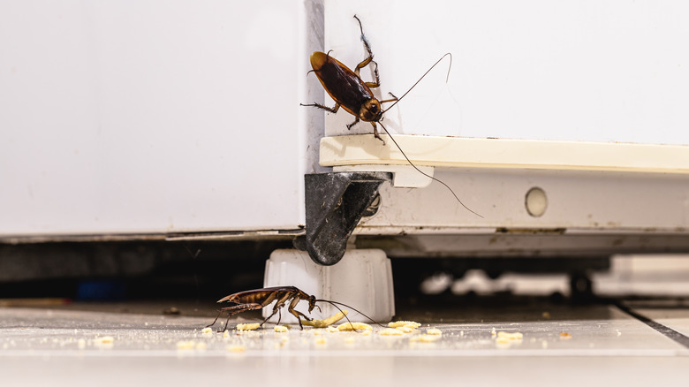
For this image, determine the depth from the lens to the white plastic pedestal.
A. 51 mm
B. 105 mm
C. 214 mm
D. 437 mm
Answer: D. 437 mm
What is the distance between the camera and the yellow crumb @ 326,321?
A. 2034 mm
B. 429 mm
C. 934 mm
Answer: B. 429 mm
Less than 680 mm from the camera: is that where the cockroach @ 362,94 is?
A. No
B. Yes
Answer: B. Yes
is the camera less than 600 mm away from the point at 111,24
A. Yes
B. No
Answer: A. Yes
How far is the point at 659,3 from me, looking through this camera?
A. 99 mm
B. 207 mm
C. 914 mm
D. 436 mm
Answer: D. 436 mm
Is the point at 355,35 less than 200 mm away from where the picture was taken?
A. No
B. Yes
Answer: A. No
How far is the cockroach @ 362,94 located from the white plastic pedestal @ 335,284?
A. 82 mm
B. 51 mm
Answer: A. 82 mm
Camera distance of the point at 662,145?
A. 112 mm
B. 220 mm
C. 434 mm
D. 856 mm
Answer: C. 434 mm
